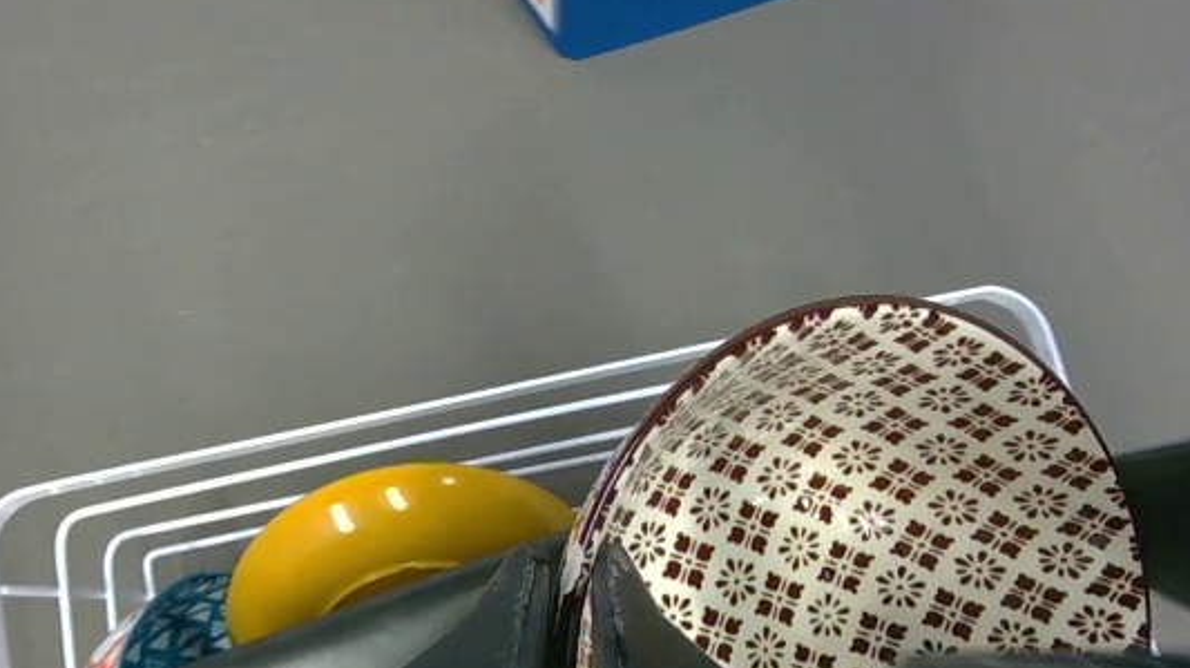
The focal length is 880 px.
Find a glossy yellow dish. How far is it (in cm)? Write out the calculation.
Location: (382, 528)
Endpoints: (231, 584), (519, 480)
Span in the image = √((519 - 231)² + (584 - 480)²) = 306 px
True span ≈ 11.3 cm
Depth = focal length · true span / span in the image = 880 · 11.3 / 306 = 32.5 cm
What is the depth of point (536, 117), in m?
0.47
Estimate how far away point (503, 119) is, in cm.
46.5
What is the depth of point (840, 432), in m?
0.18
